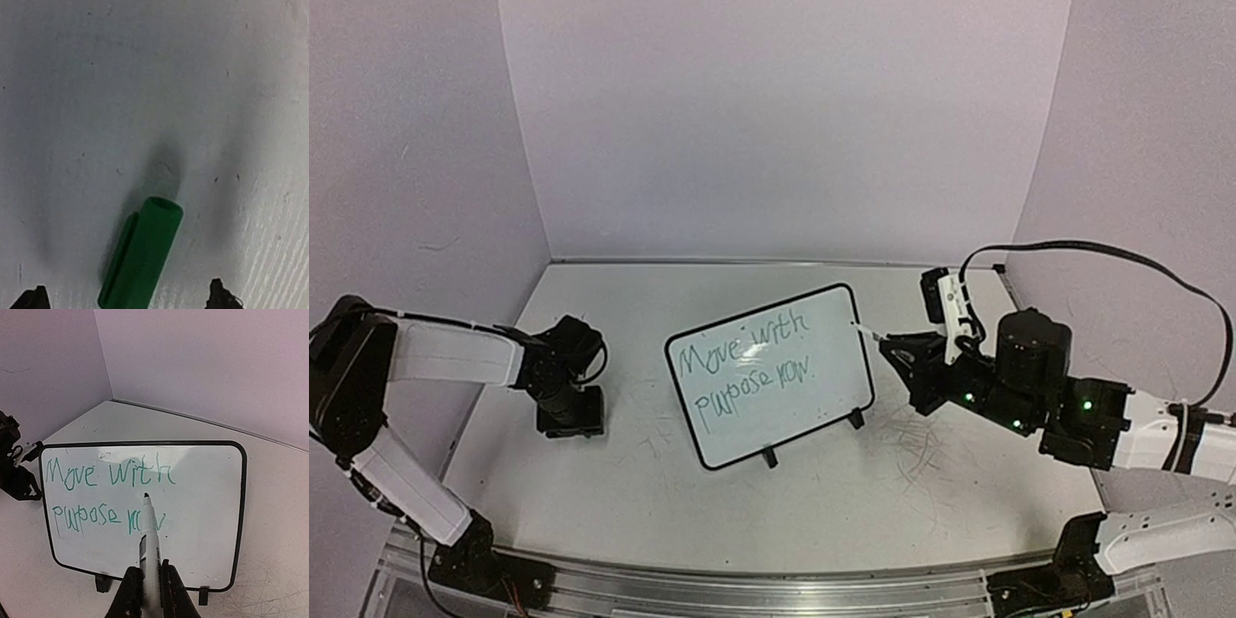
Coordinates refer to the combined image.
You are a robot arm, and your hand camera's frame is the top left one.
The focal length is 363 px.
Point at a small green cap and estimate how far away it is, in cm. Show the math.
Pixel: (142, 264)
Endpoints: (113, 254), (161, 272)
Size in the image = sqrt((161 - 113)**2 + (272 - 254)**2) = 51 px
True size ~ 1.5 cm
Depth = focal length * true size / size in the image = 363 * 1.5 / 51 = 10.7 cm
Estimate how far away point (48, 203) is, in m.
0.10
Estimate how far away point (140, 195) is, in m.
0.10
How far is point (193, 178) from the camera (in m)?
0.10
